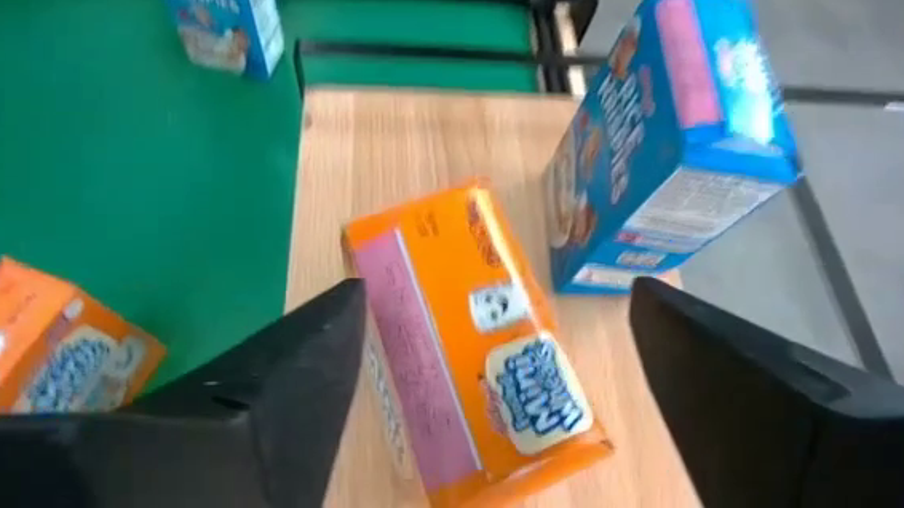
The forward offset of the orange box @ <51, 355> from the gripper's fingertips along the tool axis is 11.6 cm.
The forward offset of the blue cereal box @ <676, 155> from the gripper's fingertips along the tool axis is 5.5 cm.
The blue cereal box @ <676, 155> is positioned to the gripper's right.
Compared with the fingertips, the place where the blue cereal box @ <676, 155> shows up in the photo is higher.
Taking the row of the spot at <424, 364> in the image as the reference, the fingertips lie above it.
